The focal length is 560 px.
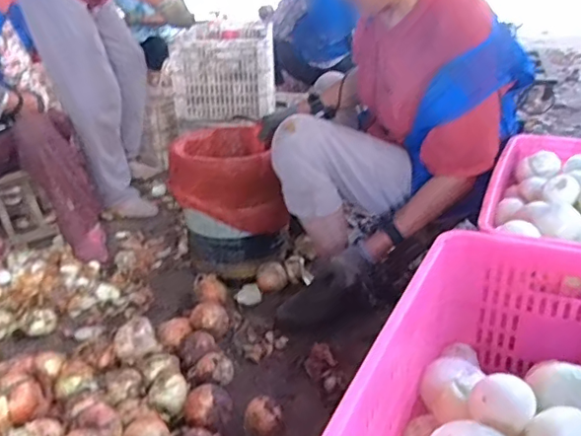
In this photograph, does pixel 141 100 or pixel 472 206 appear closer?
pixel 472 206

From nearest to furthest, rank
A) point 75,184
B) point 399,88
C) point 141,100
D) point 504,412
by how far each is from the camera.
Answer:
point 504,412 < point 399,88 < point 75,184 < point 141,100

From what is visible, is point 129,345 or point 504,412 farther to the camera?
point 129,345

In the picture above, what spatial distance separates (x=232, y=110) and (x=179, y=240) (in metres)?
0.557

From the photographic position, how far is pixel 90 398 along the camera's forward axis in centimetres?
100.2

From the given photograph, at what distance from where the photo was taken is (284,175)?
1.201 meters

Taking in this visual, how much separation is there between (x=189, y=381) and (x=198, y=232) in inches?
17.72

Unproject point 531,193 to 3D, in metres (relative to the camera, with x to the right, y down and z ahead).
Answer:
(0.443, -0.045, 1.026)

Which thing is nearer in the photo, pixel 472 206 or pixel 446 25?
pixel 446 25

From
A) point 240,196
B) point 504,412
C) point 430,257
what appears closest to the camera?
point 504,412

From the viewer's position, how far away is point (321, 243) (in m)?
1.254

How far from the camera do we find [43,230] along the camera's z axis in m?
1.840

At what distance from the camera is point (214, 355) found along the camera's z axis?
1.135m

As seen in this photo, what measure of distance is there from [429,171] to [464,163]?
7.5cm

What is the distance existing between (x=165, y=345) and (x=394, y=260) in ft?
2.033

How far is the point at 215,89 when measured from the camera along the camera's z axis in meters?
1.923

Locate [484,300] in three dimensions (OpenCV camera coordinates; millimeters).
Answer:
(297, 126, 852)

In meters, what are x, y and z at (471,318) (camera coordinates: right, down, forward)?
(0.281, 0.156, 0.865)

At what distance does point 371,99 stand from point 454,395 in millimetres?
798

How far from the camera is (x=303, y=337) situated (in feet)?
4.210

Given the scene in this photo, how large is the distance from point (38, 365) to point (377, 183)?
0.768 meters

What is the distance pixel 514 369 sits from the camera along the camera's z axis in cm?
87.9

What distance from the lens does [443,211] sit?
121.7 centimetres
